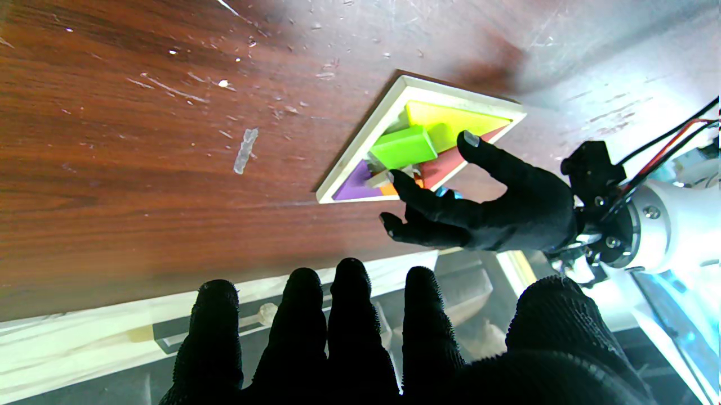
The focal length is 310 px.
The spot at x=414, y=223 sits 29.6 cm from the camera.
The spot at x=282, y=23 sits 15.6 cm from the camera.
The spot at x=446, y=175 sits 38.6 cm from the camera.
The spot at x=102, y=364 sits 41.1 cm from the camera.
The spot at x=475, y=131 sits 30.5 cm from the camera.
